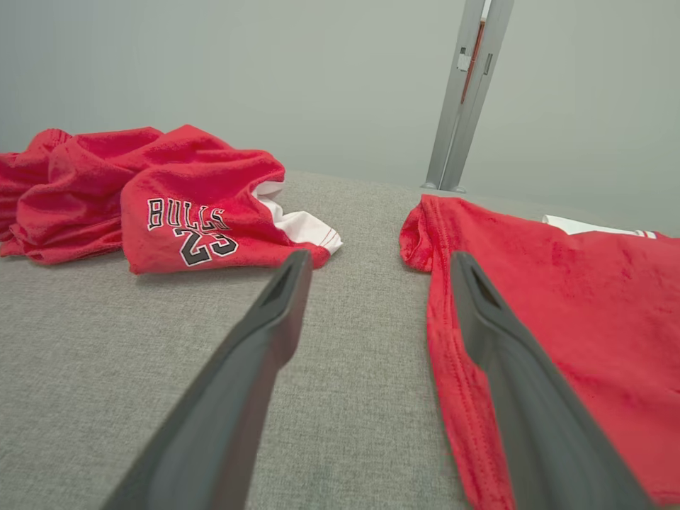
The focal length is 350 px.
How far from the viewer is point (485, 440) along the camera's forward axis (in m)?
0.17

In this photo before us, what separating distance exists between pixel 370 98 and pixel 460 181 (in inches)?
10.04

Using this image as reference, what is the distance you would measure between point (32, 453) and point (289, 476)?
0.406ft

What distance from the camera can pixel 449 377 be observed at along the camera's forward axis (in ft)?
0.64

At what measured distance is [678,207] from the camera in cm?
67.5

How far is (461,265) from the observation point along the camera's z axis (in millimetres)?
95

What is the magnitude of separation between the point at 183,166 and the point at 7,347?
154 mm

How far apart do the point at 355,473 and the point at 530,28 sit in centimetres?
68.7

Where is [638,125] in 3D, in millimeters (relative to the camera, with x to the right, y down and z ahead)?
(571, -248, 595)

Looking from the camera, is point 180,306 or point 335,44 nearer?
point 180,306

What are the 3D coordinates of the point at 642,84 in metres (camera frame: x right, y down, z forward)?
(0.544, -0.308, 0.554)

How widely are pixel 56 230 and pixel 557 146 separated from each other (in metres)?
0.77

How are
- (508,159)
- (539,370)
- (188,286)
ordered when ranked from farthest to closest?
(508,159) → (188,286) → (539,370)

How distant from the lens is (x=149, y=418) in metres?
0.19

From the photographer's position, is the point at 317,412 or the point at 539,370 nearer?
the point at 539,370

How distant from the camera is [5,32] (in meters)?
0.65

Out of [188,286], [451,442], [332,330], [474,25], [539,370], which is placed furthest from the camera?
[474,25]

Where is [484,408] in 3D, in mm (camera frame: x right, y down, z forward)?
(77, 82, 181)

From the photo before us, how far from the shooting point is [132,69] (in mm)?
661

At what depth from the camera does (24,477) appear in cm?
16.4

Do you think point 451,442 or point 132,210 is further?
point 132,210

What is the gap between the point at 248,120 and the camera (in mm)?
695

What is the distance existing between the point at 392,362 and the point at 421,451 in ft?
0.17
